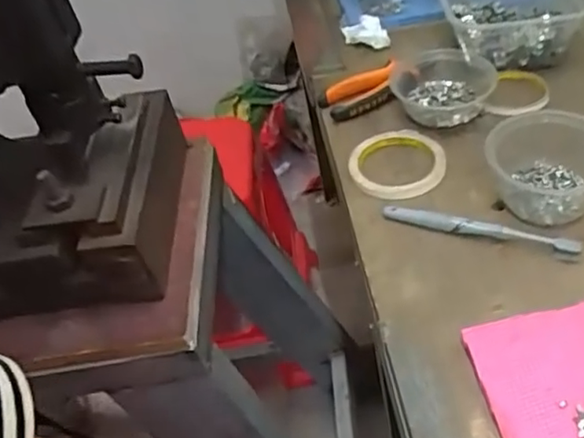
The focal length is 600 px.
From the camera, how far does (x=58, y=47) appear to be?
53.3cm

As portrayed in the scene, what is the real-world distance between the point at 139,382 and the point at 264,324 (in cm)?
42.3

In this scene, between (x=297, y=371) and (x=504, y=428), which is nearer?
(x=504, y=428)

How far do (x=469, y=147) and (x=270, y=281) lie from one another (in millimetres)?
425

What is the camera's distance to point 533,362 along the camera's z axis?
1.346 feet

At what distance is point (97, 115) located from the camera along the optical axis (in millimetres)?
581

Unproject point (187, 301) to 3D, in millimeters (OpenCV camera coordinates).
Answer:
(-94, 78, 590)

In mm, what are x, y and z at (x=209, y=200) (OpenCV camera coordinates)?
(-89, -20, 714)

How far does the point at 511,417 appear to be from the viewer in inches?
15.28

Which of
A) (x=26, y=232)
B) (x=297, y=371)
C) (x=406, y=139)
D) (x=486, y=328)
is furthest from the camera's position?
(x=297, y=371)

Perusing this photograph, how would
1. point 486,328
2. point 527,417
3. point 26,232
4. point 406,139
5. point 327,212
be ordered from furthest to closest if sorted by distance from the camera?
point 327,212 → point 406,139 → point 26,232 → point 486,328 → point 527,417

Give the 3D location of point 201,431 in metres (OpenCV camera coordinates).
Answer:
(-0.093, 0.228, 0.671)

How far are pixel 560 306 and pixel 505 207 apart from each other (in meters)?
0.12

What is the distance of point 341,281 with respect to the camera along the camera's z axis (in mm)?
1530

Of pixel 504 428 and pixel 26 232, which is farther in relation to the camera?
pixel 26 232

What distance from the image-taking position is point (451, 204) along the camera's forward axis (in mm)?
570

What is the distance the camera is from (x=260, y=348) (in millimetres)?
1144

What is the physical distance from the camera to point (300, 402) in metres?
1.17

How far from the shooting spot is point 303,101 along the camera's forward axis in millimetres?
1659

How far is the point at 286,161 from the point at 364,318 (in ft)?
1.59

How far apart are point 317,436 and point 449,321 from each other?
0.69 metres

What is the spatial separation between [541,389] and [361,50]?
0.51 metres

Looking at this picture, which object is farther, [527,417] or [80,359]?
[80,359]
